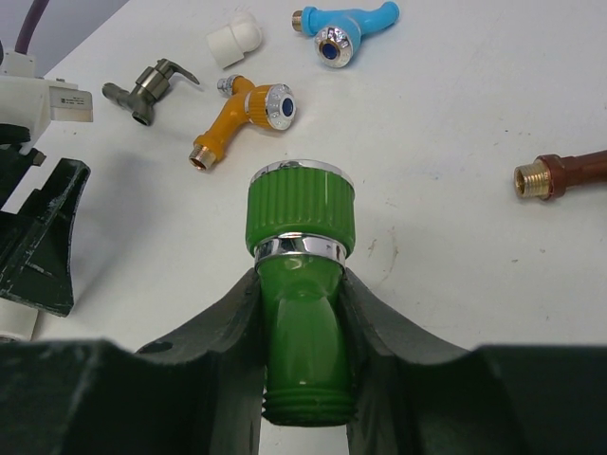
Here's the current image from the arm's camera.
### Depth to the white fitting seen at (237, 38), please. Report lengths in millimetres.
about 388 millimetres

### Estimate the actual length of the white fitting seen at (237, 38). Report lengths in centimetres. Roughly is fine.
about 6 centimetres

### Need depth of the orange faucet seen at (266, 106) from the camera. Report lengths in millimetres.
about 305 millimetres

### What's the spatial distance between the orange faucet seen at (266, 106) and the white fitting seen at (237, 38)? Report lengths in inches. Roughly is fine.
about 5 inches

